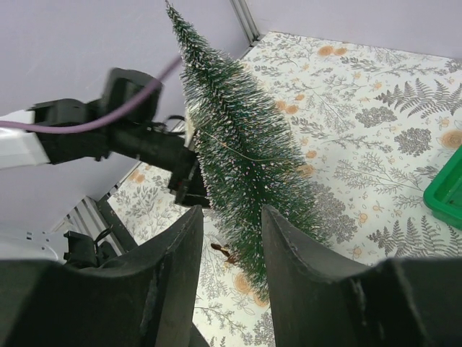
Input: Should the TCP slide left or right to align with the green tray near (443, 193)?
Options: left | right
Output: right
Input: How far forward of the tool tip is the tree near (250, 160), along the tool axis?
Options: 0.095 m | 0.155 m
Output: 0.095 m
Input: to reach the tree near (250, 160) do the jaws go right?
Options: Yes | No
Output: Yes
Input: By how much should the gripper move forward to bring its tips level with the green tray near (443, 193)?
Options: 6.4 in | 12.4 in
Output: 6.4 in
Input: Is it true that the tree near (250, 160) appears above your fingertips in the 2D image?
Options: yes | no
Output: yes
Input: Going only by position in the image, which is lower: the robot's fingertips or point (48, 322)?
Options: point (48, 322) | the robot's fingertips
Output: point (48, 322)
